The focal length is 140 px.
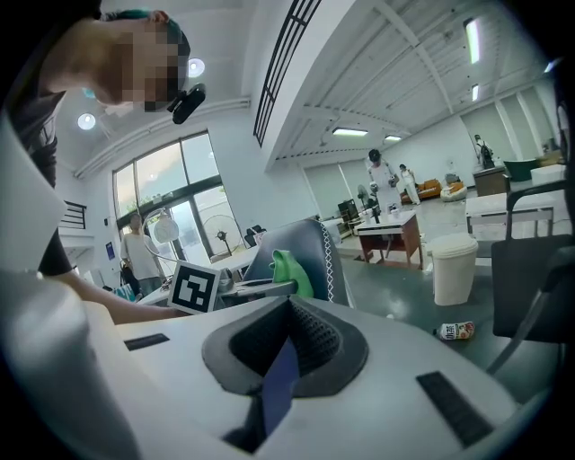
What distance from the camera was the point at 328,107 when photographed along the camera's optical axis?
1998 mm

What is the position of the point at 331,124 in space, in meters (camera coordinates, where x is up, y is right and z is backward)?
(2.406, 0.947, -2.592)

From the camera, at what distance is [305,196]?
3893 mm

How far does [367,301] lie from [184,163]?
482.5 cm

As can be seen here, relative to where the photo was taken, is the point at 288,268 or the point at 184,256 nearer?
the point at 288,268

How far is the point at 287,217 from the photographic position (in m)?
3.67

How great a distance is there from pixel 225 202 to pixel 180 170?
1.70 meters

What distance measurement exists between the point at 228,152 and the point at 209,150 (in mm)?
648

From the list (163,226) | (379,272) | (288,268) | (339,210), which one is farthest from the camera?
(339,210)

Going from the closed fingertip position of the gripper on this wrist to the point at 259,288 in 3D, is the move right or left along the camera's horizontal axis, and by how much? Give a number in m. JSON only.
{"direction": "left", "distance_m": 0.039}

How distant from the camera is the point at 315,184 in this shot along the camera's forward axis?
13.290ft

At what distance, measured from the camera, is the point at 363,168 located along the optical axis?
4.80 metres

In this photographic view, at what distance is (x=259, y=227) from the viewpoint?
301.3cm

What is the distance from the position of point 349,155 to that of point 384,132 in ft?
5.00

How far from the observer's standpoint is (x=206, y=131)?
10.710ft

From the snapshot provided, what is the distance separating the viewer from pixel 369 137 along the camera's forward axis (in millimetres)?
3570

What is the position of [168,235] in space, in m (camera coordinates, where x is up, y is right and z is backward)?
(-0.031, -0.602, -0.547)

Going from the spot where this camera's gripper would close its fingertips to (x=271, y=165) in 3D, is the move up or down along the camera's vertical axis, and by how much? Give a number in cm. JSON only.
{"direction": "up", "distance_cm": 172.4}

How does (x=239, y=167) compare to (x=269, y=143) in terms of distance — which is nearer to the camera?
(x=269, y=143)

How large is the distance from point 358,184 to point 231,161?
14.428 feet

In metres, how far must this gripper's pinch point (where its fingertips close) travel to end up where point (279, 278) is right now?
0.13

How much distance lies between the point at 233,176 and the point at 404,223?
3677 mm

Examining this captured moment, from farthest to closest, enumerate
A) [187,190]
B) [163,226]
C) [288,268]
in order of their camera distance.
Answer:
[187,190] > [163,226] > [288,268]

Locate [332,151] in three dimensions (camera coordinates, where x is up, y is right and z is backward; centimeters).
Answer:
(274.7, 151.7, -428.2)

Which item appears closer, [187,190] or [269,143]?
[269,143]

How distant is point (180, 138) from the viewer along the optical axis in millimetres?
3015

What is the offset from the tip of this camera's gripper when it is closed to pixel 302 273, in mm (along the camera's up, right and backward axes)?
(-26, 30, -132)
